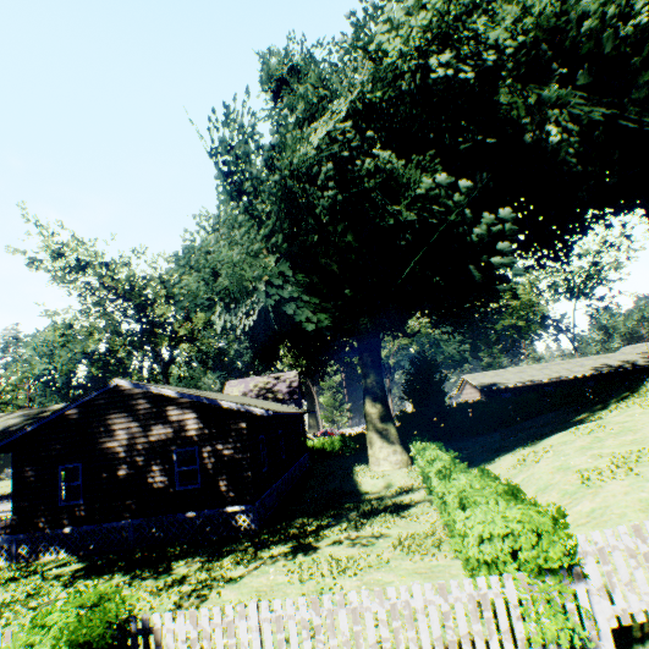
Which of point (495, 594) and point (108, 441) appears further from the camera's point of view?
point (108, 441)

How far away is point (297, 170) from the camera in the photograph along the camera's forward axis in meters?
14.7

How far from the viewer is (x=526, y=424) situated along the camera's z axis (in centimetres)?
3151

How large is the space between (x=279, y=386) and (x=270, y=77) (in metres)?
42.5

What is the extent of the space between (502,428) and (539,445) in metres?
23.8

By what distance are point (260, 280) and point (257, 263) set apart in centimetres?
151

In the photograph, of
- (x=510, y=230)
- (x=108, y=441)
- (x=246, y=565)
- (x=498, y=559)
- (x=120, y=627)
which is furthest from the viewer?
(x=108, y=441)

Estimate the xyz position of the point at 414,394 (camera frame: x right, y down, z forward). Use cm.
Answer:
(888, 695, 3890)

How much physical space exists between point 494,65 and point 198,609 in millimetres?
24474

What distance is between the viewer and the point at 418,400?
3890 centimetres

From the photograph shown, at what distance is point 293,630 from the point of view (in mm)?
5786

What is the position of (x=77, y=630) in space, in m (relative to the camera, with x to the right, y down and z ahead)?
(-3.26, 4.03, 4.93)

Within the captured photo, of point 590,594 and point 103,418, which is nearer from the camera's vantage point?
point 590,594

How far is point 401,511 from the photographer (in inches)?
597

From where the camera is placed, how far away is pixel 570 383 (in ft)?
158

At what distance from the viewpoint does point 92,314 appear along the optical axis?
36.7 meters

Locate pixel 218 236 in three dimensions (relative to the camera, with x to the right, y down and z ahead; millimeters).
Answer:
(-6437, -5263, 23444)

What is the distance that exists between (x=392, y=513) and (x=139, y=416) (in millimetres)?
10999

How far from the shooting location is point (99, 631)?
5.17m

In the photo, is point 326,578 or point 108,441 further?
point 108,441

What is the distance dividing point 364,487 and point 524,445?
26.9ft

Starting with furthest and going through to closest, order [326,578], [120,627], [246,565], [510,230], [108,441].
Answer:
[108,441]
[510,230]
[246,565]
[326,578]
[120,627]

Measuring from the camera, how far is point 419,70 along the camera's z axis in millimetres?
15994
